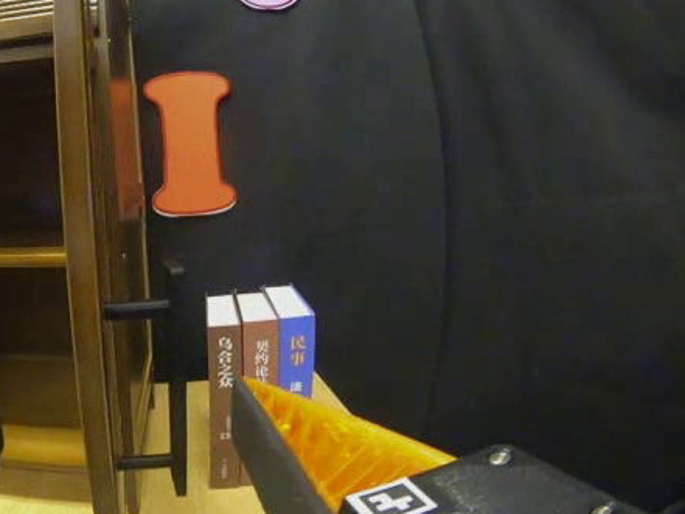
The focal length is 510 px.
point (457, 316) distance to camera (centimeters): 100.5
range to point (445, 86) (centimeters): 92.7
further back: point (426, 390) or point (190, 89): point (426, 390)
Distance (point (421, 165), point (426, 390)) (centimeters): 50.7
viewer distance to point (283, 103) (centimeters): 84.5
